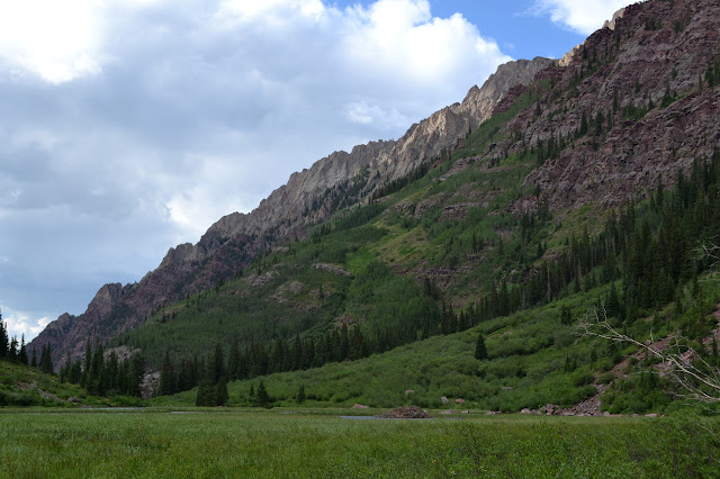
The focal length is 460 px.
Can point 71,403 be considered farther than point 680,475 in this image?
Yes

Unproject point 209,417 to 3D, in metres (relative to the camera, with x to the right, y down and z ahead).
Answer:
(-15.63, 18.55, 48.03)

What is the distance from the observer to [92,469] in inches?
635

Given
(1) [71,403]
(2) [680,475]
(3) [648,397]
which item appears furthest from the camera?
(1) [71,403]

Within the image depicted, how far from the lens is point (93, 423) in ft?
100.0

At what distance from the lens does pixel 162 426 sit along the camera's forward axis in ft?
101

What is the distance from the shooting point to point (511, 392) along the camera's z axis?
7706 cm

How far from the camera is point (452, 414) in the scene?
212ft

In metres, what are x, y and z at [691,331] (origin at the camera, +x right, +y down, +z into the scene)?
(42.92, 11.88, 59.81)

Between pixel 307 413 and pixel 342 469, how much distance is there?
5410 cm

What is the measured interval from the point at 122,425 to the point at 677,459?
30.1 metres

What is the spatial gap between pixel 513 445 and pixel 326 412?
53.5 meters

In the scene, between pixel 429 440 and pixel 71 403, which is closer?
pixel 429 440

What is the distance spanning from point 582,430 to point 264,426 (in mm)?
21870

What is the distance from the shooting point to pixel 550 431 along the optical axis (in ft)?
68.7

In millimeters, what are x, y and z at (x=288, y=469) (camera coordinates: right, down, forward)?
(-2790, 8985, 18031)

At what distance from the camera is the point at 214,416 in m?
51.6

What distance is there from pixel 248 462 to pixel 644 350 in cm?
6092

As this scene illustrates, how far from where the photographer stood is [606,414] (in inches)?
2106

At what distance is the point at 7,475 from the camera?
14.6m

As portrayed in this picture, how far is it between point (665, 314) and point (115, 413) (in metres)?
81.7

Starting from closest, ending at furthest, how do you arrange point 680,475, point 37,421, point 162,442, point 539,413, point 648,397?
1. point 680,475
2. point 162,442
3. point 37,421
4. point 648,397
5. point 539,413

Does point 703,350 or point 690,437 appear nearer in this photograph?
point 690,437
